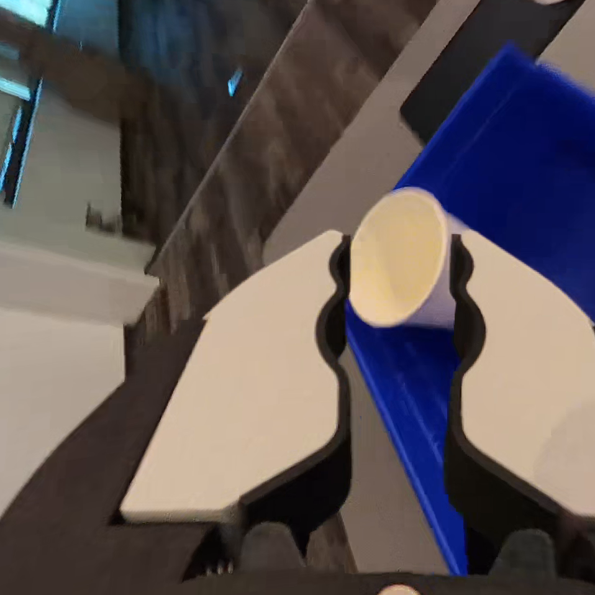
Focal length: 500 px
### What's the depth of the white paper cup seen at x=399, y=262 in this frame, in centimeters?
31.2

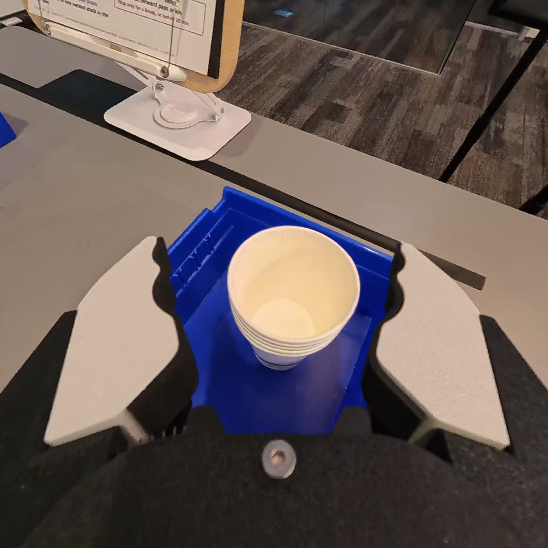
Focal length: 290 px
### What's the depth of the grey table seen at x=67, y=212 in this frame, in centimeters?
39.7

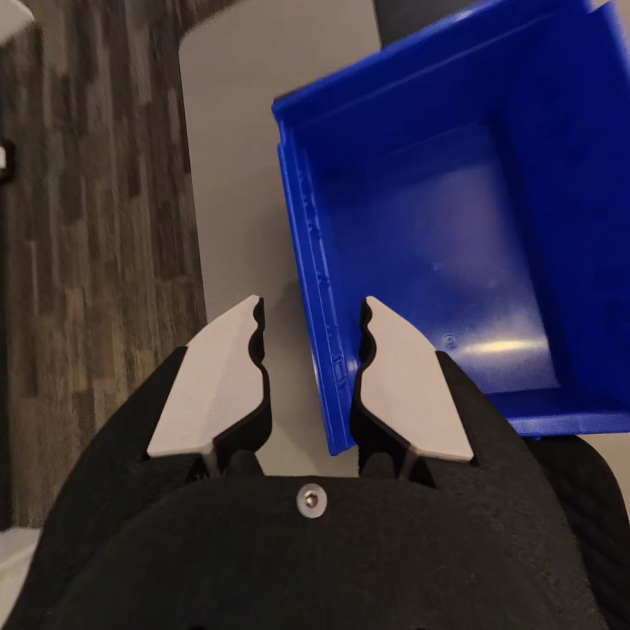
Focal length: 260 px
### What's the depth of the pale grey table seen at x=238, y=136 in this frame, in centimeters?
34.6

